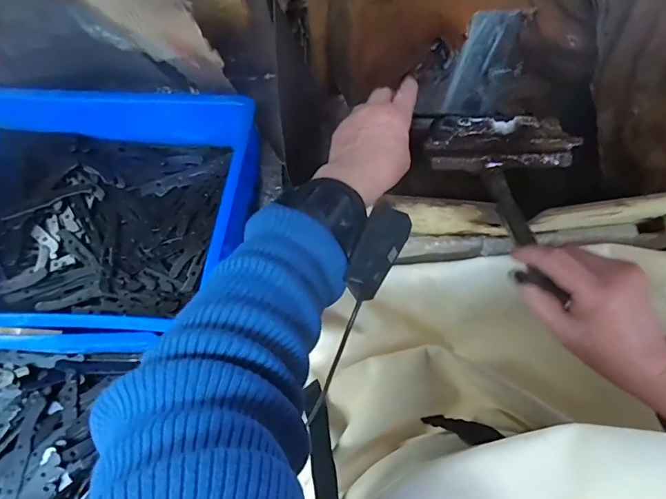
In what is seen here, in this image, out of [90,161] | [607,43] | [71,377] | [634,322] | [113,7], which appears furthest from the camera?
[90,161]

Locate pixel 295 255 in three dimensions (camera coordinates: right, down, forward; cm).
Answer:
(-2.4, 0.4, 29.5)

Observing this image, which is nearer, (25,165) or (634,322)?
(634,322)

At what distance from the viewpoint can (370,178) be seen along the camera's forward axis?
0.38 metres

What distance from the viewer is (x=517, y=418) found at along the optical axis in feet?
1.38

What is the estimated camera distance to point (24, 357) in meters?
0.61

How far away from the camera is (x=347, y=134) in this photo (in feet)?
1.34

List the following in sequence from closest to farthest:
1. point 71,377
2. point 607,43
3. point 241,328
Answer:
point 241,328 < point 607,43 < point 71,377

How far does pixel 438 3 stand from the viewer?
1.572 ft

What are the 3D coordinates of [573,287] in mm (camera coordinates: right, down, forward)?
(173, 28, 304)

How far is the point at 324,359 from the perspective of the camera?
1.933ft

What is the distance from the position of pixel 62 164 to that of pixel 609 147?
75.4 centimetres

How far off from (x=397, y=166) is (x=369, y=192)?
44 mm

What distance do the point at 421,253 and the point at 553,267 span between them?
238 millimetres

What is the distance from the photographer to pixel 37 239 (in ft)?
2.12

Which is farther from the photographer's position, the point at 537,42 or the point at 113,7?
the point at 537,42

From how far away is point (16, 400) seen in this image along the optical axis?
57.9 cm

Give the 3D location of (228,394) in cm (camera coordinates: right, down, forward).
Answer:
(-4.9, 7.0, 21.9)

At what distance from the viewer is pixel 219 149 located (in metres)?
0.67

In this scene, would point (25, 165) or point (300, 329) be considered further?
point (25, 165)

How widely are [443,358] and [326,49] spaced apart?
0.39 meters

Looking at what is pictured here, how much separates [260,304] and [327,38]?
0.39 m

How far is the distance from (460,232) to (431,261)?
5.8 cm
